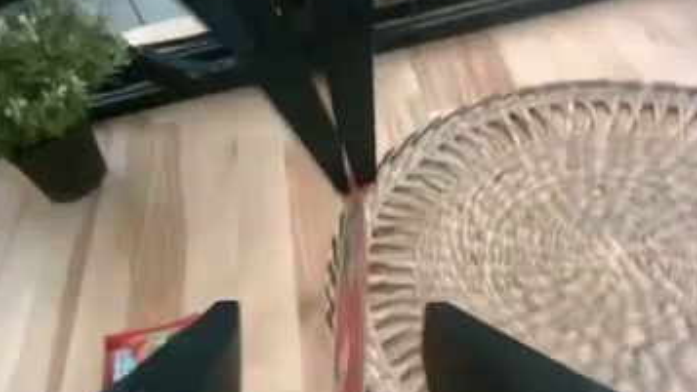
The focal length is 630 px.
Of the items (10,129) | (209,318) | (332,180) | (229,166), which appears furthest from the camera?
(229,166)

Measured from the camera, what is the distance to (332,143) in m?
0.14

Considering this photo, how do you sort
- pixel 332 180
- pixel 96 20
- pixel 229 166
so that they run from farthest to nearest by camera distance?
pixel 229 166 > pixel 96 20 > pixel 332 180

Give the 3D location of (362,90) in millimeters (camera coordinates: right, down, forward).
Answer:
(2, -22, 137)

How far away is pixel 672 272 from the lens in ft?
1.35

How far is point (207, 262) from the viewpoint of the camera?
477 millimetres

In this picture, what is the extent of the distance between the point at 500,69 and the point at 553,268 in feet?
0.71

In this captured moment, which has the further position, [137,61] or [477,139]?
[137,61]

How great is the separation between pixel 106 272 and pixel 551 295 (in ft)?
1.07

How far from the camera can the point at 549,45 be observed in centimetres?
58.7

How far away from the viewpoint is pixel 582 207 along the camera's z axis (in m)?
0.46

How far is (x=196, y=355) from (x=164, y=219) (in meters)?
0.46

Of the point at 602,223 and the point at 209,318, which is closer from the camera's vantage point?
the point at 209,318

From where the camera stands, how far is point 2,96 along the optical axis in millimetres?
424

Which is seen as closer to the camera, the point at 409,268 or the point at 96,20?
the point at 409,268

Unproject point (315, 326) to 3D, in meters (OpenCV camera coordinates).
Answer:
(-0.023, 0.088, 0.426)

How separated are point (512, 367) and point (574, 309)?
346 millimetres

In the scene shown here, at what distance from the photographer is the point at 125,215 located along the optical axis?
20.72 inches

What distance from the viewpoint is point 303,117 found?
0.444ft

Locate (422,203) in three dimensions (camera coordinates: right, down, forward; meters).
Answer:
(0.053, 0.006, 0.481)

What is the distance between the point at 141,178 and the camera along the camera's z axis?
556 millimetres

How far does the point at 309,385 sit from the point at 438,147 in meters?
0.22

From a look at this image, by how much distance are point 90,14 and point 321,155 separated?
40.9cm
